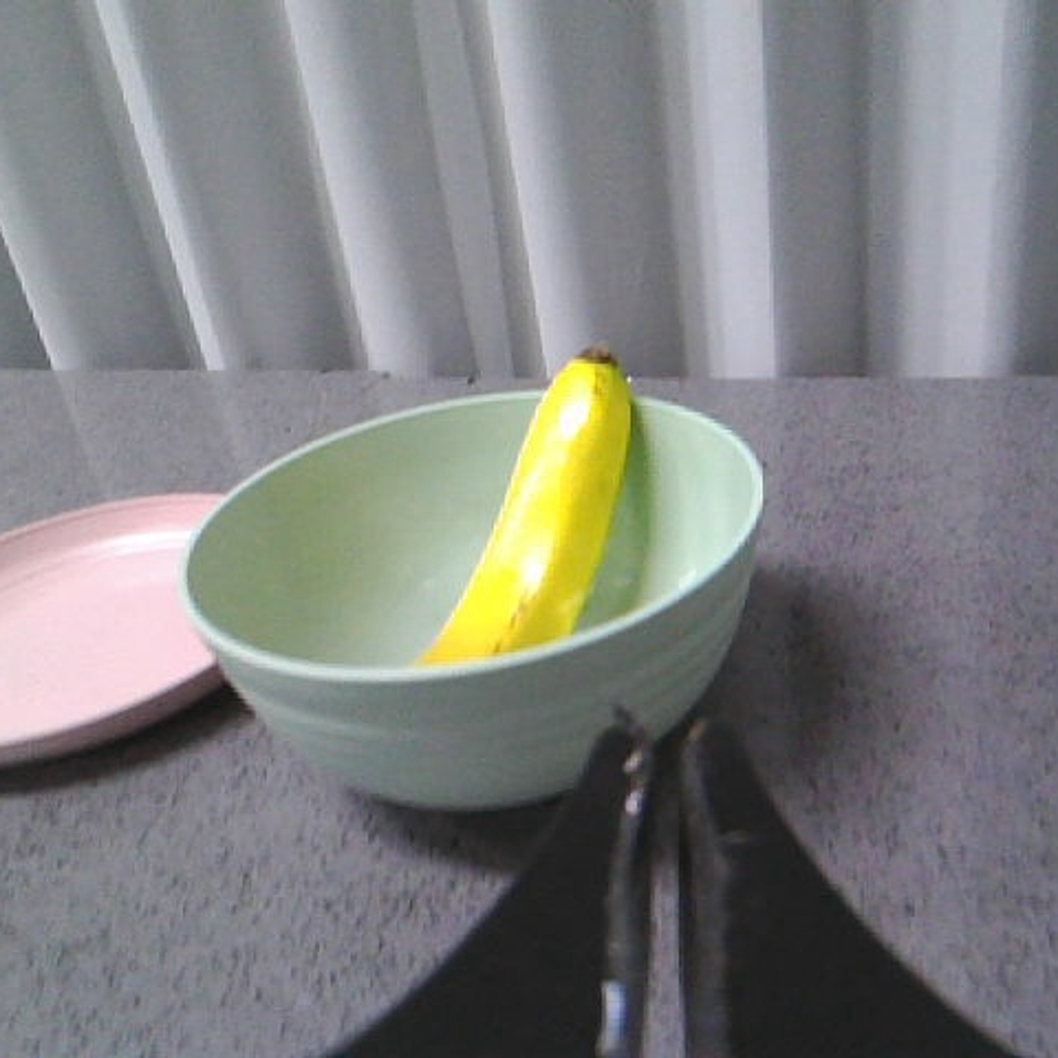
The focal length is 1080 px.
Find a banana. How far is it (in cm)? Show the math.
Location: (527, 589)
Edge pixels: (505, 501), (603, 547)
Apparent size = √((603 - 505)² + (547 - 501)²) = 108 px
True size ≈ 4.1 cm
Distance = focal length × true size / apparent size = 1080 × 4.1 / 108 = 41.0 cm
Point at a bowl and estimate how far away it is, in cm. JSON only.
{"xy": [327, 567], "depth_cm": 42.7}
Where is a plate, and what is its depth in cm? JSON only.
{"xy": [67, 640], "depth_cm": 49.0}
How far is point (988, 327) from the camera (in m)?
0.66
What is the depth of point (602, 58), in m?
0.65
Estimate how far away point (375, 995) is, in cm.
30.9
